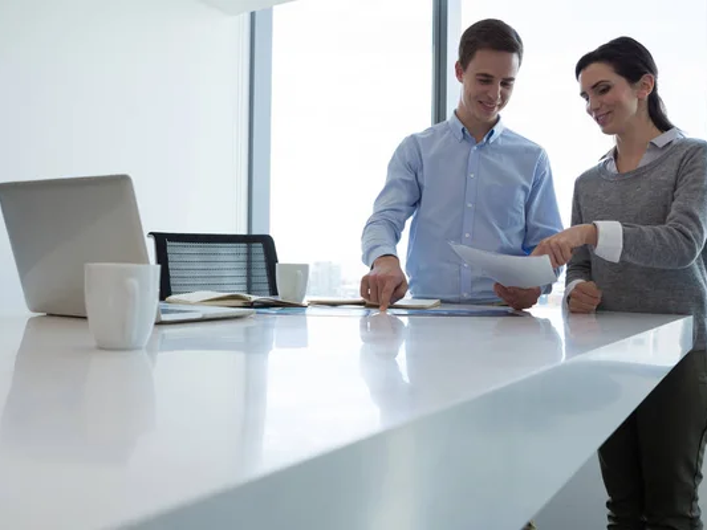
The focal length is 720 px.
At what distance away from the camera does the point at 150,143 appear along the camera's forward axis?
3921 millimetres

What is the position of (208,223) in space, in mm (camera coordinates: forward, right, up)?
(4333, -866, 250)

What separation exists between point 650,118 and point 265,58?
10.5 feet

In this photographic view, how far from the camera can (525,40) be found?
3.55 metres

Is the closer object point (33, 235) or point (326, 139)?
point (33, 235)

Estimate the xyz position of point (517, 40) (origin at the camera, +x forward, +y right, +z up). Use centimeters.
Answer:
(202, 46, 63)

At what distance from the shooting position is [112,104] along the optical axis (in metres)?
3.69

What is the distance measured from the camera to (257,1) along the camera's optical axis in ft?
14.0

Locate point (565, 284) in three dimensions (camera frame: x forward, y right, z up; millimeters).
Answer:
(1917, 563, -51)

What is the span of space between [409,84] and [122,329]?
3.52 meters

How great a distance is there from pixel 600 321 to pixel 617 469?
2.52 feet

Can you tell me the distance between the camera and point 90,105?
11.7ft

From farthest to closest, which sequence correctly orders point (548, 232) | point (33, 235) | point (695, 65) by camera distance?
point (695, 65) > point (548, 232) > point (33, 235)

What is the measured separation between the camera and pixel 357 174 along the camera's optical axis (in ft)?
14.0

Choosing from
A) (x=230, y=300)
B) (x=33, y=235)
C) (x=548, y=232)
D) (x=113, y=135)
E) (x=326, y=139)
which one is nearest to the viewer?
(x=33, y=235)

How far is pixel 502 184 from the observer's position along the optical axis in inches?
81.3

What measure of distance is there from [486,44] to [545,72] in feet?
5.42

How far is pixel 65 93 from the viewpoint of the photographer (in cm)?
344

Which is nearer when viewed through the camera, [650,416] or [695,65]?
[650,416]

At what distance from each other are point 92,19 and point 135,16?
0.30 metres

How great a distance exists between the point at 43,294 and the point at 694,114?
9.20 feet

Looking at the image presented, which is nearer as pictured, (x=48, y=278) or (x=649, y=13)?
(x=48, y=278)

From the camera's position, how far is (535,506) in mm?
578
